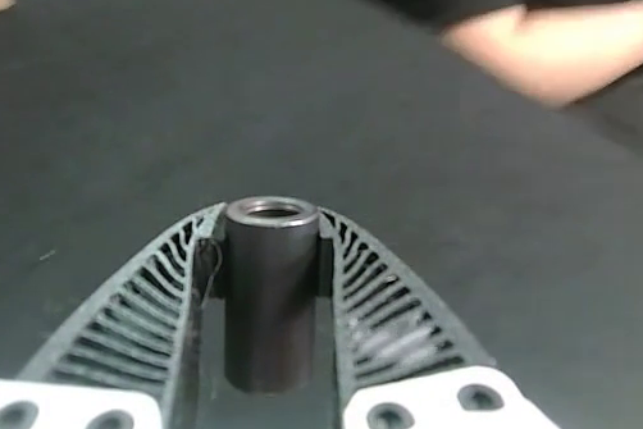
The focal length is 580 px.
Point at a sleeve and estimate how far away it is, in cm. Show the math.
Location: (272, 299)
Opposite edges: (265, 391), (272, 196)
Apparent size = sqrt((272 - 265)^2 + (391 - 196)^2) = 195 px
Physical size ≈ 4.2 cm
Distance = focal length * physical size / apparent size = 580 * 4.2 / 195 = 12.5 cm
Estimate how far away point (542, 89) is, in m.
0.541
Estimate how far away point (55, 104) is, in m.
0.331
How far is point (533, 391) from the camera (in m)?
0.240
